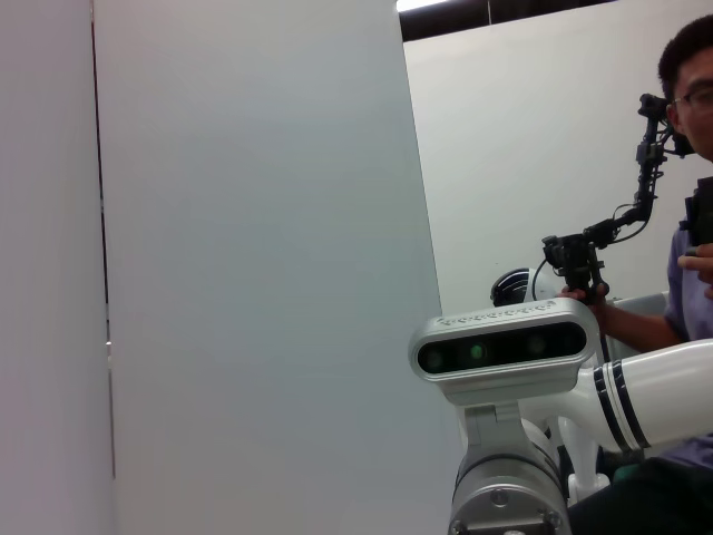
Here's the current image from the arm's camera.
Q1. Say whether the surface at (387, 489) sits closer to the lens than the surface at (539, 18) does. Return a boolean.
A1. True

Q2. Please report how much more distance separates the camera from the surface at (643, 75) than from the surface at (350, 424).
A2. 241.3 cm.

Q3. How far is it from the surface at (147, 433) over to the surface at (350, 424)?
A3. 23.7 cm.

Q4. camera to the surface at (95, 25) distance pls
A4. 90.1 cm.

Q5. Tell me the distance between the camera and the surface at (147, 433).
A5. 79.1 cm.

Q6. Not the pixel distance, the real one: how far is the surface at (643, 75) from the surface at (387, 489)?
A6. 299.4 cm.

